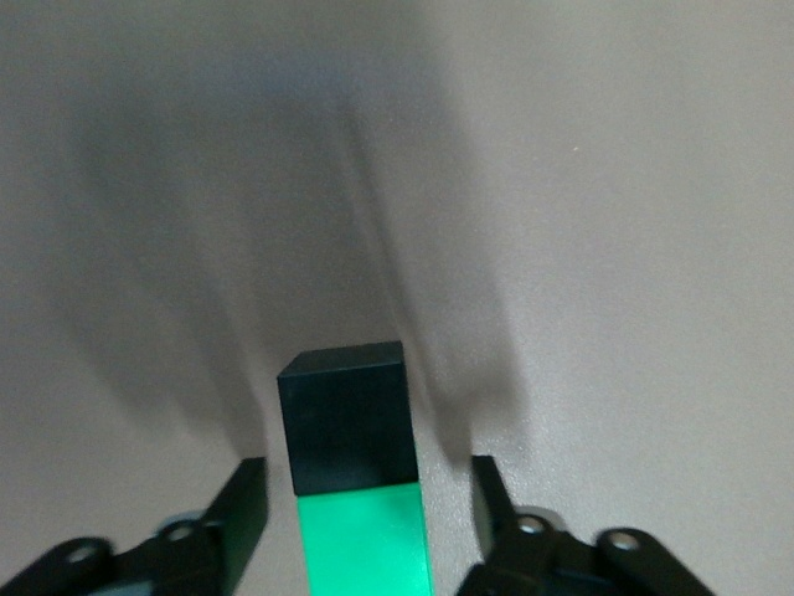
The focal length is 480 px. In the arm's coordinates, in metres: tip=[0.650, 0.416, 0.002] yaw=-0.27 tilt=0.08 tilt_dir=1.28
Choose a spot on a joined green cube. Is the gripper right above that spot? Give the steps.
Joined green cube: at (362, 540)
Going straight down, the gripper lands at: (368, 474)
Error right in the image ~ 0.002 m
Error up in the image ~ 0.001 m
Image right, in the arm's axes = (cos(yaw), sin(yaw)) = (cos(-0.27), sin(-0.27)) = (0.964, -0.267)
Image up, in the arm's axes = (-sin(yaw), cos(yaw)) = (0.267, 0.964)
Move = error right * image right + error up * image up = 0.002 * (0.964, -0.267) + 0.001 * (0.267, 0.964) = (0.002, 0.000) m
Goal = tip + move = (0.650, 0.416) + (0.002, 0.000) = (0.652, 0.416) m
Distance to move = sqrt(0.002**2 + 0.000**2) = 0.002 m
Lined up (within 0.02 m)? 0.002 < 0.02, so yes
